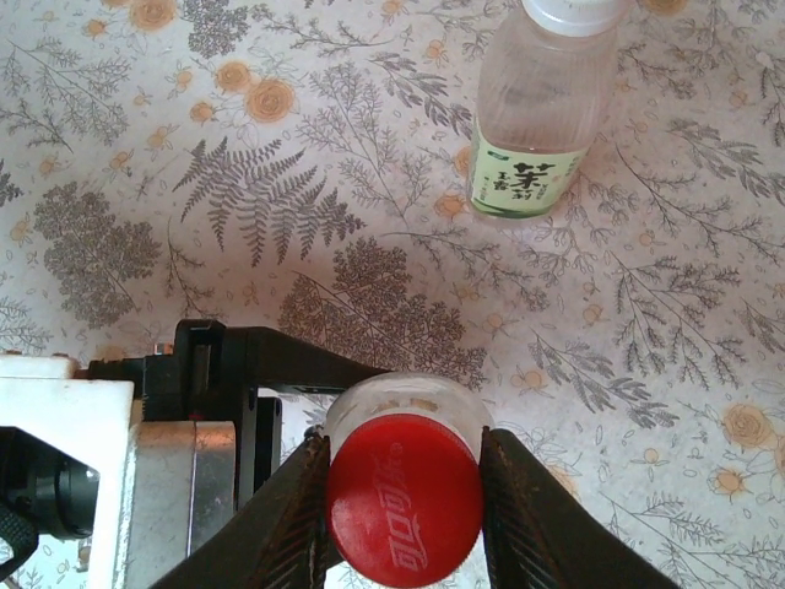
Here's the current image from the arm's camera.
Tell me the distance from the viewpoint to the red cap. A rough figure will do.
8 cm.
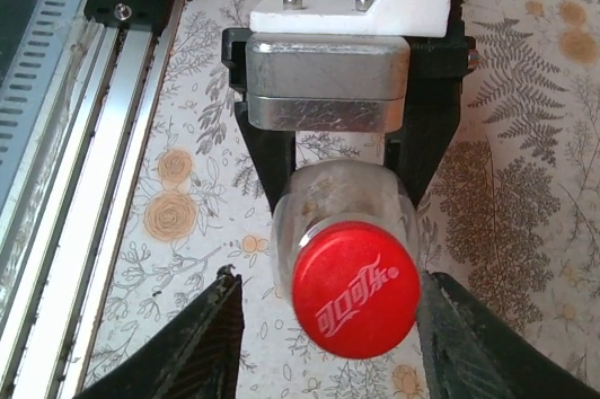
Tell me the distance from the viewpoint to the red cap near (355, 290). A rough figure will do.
10 cm.
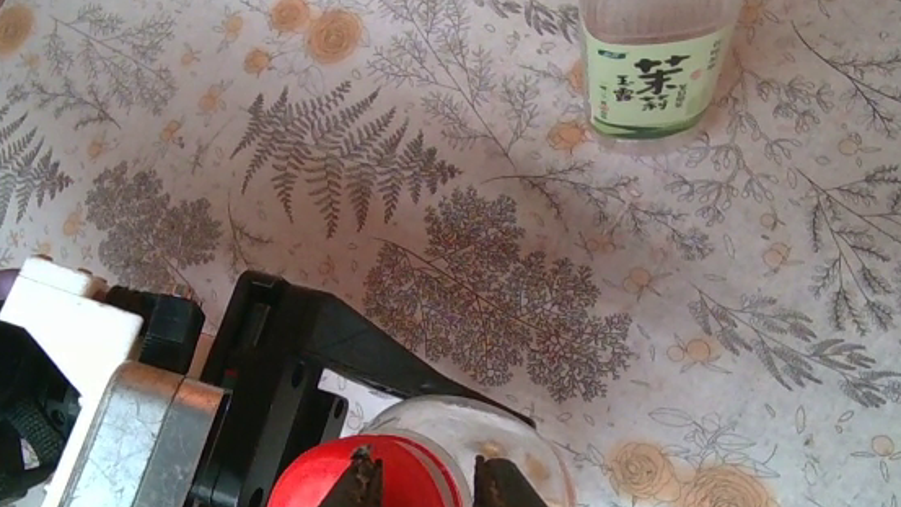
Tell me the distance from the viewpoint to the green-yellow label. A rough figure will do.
27 cm.
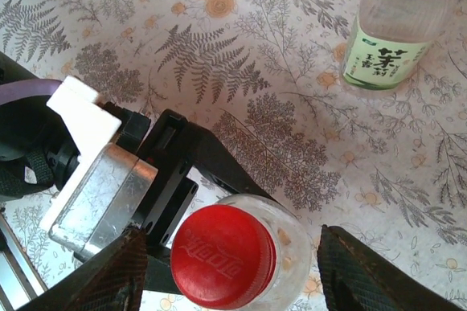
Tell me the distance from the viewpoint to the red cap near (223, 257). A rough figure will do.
9 cm.
